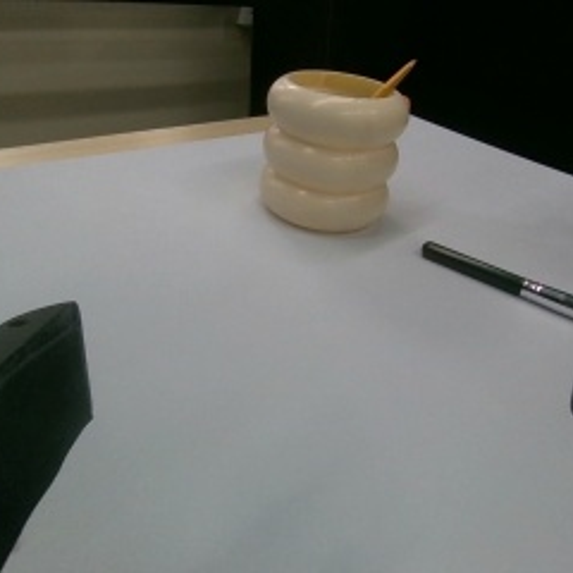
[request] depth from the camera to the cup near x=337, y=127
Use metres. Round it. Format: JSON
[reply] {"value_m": 0.34}
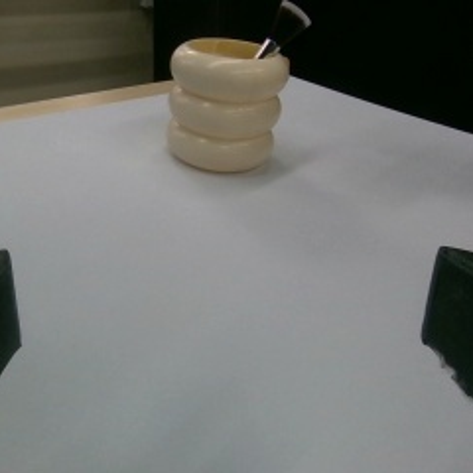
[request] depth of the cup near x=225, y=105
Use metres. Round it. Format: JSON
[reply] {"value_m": 0.35}
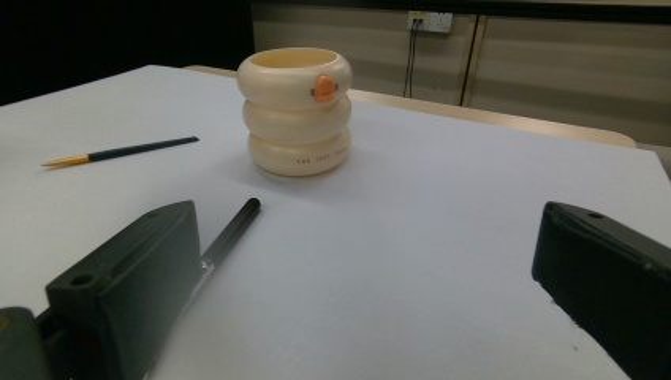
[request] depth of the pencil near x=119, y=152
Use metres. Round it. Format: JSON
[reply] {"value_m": 0.36}
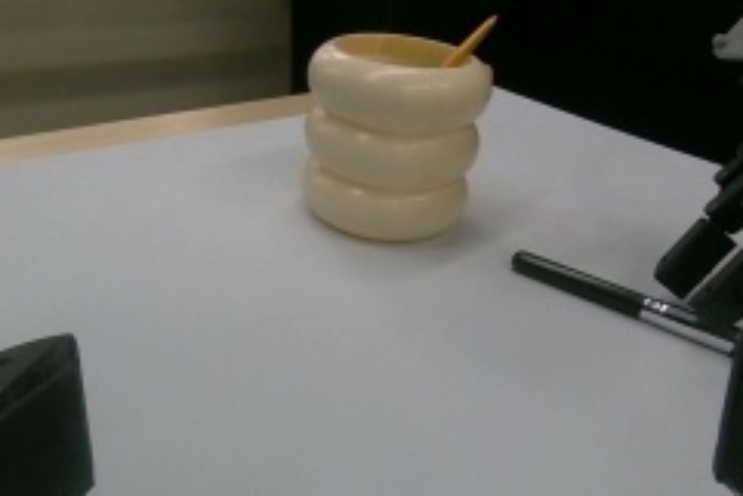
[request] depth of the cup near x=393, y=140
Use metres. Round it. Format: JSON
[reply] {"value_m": 0.36}
